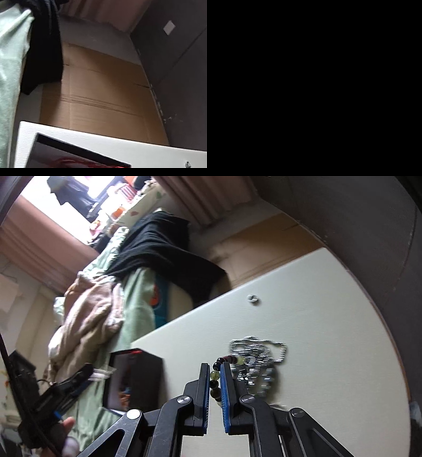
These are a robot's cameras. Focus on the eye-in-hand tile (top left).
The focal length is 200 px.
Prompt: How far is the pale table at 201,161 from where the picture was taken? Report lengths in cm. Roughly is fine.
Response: 34

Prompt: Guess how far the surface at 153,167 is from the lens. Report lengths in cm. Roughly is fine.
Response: 28

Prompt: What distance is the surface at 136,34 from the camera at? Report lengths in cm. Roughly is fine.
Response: 165

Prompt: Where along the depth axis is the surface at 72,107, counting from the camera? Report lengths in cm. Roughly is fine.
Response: 88

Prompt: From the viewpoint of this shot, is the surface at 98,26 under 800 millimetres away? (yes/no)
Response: No

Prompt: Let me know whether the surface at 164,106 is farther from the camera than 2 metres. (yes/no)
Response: No

